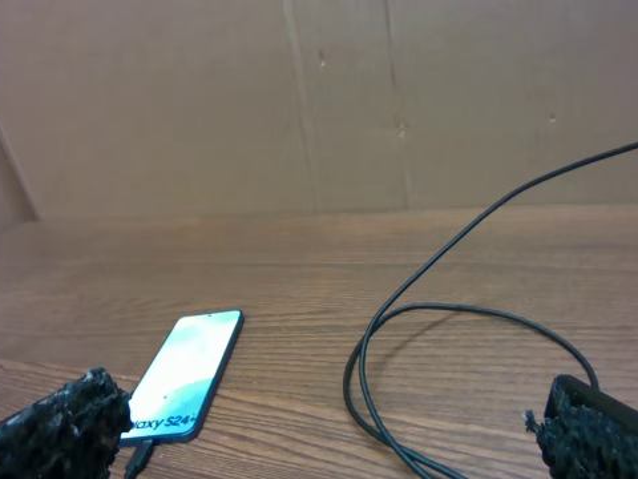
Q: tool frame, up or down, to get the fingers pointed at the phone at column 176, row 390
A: down
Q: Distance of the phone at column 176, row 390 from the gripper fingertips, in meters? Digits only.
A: 0.318
